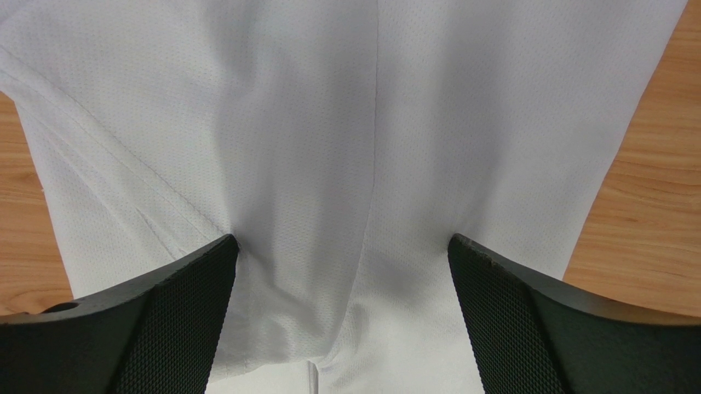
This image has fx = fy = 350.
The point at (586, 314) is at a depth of six centimetres.
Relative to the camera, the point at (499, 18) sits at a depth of twelve centimetres.
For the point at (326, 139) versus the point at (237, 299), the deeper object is the point at (237, 299).
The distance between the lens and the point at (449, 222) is fifteen centimetres.
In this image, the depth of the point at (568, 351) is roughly seven centimetres.
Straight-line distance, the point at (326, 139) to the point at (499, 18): seven centimetres.
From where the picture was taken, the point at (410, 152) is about fourteen centimetres away.
